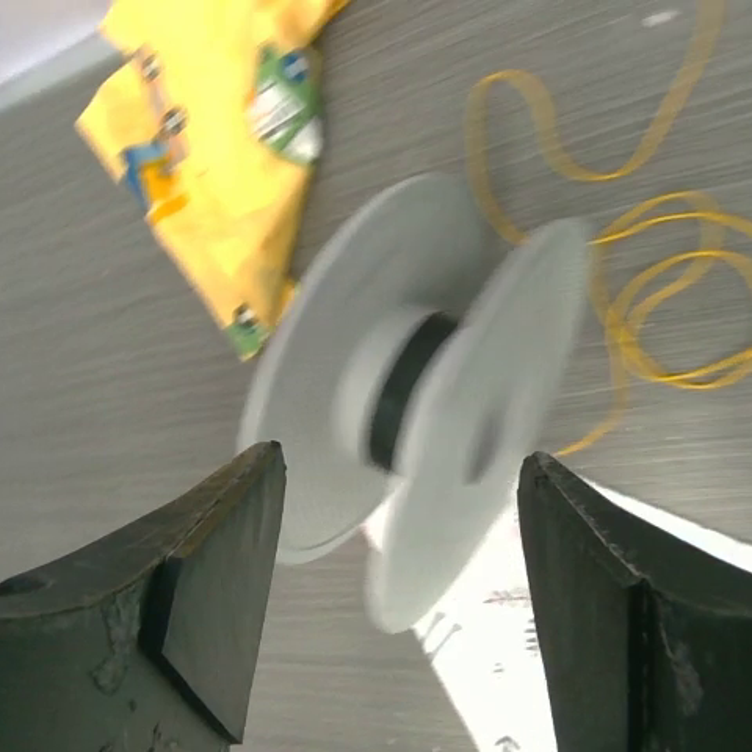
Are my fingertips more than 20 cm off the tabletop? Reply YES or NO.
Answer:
YES
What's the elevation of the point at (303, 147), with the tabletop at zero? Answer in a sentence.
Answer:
Relative to the tabletop, the height of the point at (303, 147) is 1.5 cm.
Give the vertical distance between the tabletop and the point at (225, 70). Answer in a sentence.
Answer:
Relative to the tabletop, the height of the point at (225, 70) is 1.9 cm.
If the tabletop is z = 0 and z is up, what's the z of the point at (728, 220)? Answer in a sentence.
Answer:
Relative to the tabletop, the height of the point at (728, 220) is 0.0 cm.
